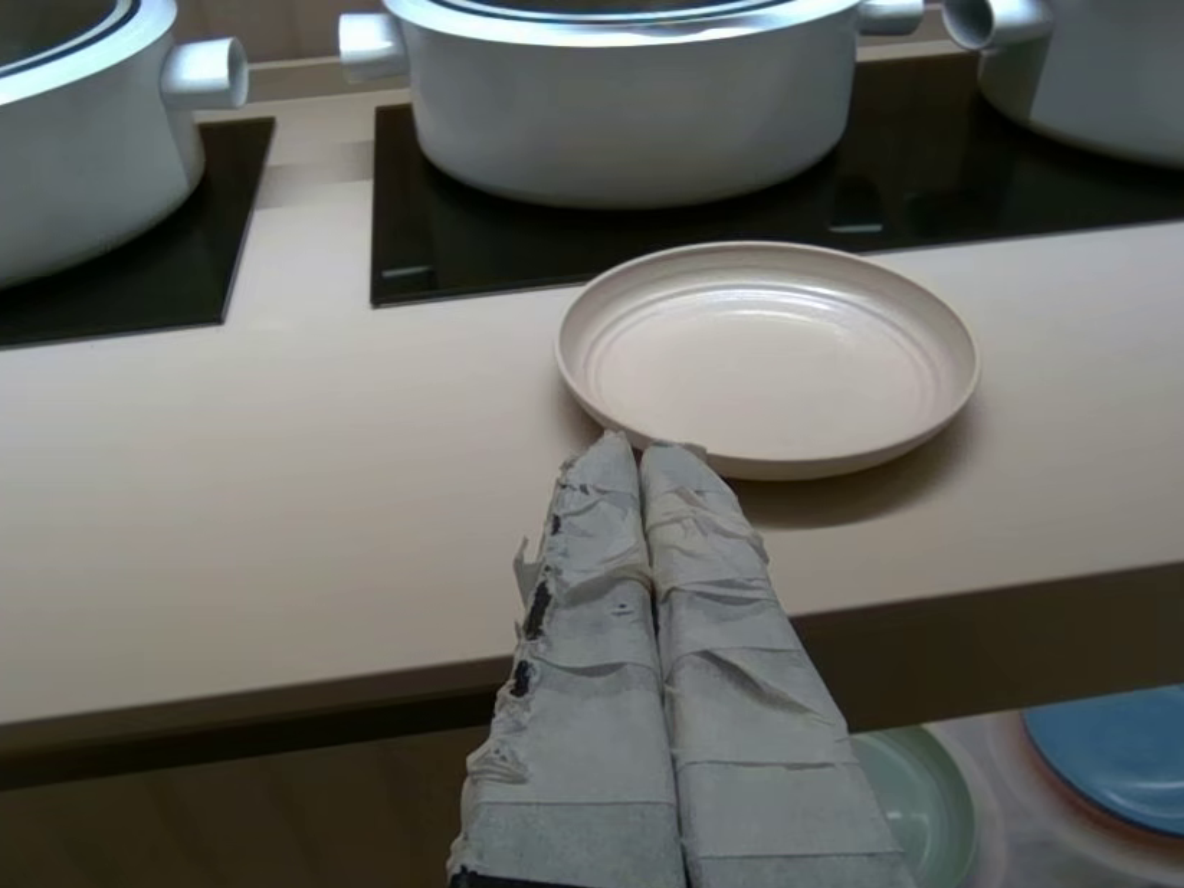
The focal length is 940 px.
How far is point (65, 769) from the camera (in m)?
0.334
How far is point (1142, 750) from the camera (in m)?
0.759
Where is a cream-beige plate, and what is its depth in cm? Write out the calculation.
Pixel: (768, 354)
Opposite edges: (558, 361), (978, 361)
Size in pixels = 978 - 558 = 420 px
Real size ≈ 19.2 cm
Distance = focal length * real size / size in pixels = 940 * 19.2 / 420 = 43.0 cm
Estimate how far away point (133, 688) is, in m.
0.330
